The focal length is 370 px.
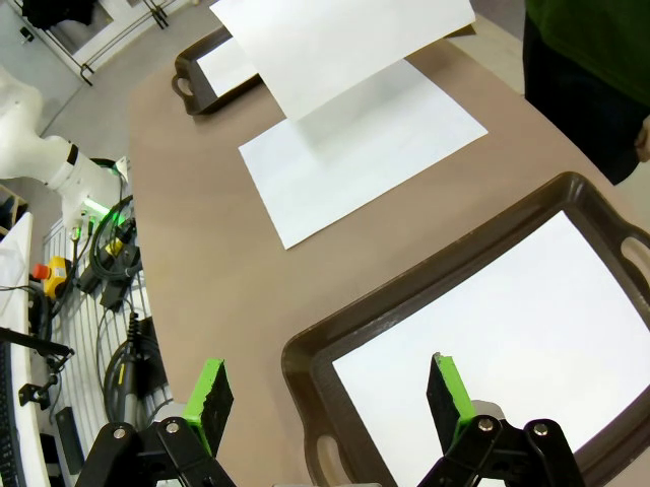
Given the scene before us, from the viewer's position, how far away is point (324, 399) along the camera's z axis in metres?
0.35

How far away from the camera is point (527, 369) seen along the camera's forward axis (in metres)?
0.30

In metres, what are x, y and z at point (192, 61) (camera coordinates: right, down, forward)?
(-0.307, -0.438, 0.714)

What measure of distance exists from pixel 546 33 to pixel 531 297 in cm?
46.7

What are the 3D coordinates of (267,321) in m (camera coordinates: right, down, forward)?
(-0.068, 0.077, 0.412)

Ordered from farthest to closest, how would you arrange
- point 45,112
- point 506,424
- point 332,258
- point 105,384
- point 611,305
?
point 45,112 → point 105,384 → point 332,258 → point 611,305 → point 506,424

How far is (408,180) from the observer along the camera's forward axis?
42.6cm

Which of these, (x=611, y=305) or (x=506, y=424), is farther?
(x=611, y=305)

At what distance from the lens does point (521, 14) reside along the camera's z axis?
64.37 inches

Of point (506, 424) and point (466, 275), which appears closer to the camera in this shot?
point (506, 424)

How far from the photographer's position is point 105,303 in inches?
27.11

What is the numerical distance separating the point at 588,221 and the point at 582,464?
25.3 cm

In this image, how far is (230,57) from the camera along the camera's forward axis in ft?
2.19

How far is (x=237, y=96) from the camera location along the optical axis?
598mm

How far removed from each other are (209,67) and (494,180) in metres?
0.61

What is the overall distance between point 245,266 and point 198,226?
0.370 feet

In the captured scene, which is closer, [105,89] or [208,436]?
[208,436]

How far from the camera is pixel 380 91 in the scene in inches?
19.64

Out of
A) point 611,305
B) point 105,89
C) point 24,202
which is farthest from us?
point 105,89

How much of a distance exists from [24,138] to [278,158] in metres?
0.57

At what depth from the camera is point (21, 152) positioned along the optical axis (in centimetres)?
54.2

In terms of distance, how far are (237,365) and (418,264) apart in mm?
233

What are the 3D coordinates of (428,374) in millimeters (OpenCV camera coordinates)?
(97, 116, 330)
